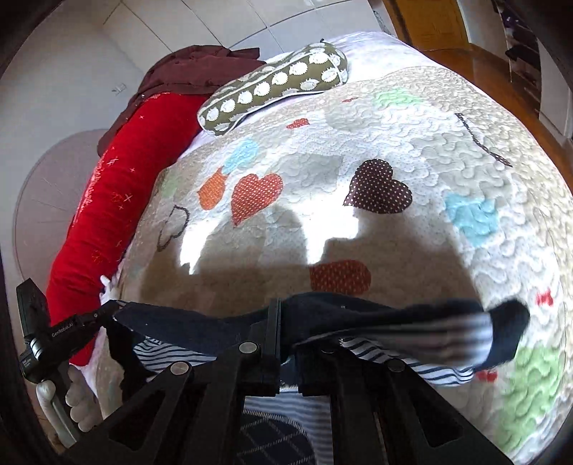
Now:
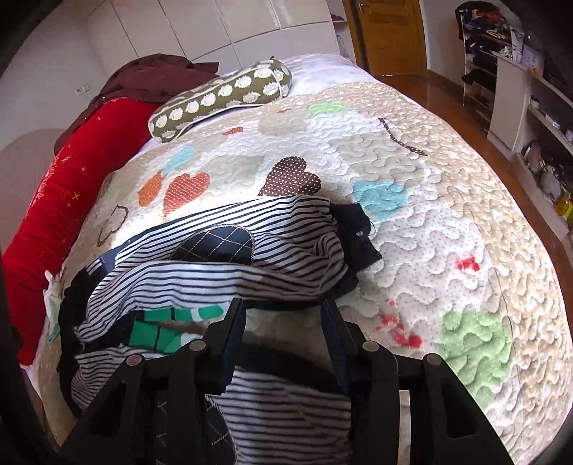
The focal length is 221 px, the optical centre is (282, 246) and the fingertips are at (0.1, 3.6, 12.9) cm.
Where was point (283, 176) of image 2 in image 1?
[369, 183]
